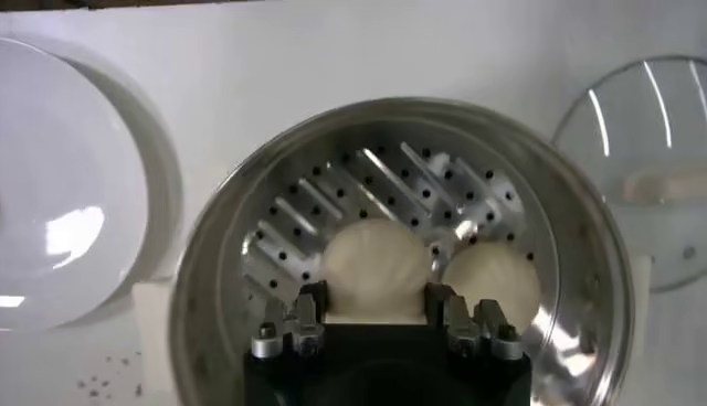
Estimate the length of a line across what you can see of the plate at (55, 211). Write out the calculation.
Actual size ~ 28.0 cm
Edges: (74, 68), (74, 319)
Apparent size = 319 - 68 = 251 px
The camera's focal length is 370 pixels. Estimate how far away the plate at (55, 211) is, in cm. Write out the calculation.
Depth = focal length * actual size / apparent size = 370 * 28.0 / 251 = 41.3 cm
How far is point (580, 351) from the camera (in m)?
0.273
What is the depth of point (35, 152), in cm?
40.7
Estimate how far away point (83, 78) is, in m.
0.376
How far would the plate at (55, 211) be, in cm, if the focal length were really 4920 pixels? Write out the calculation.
Depth = focal length * actual size / apparent size = 4920 * 28.0 / 251 = 548.8 cm
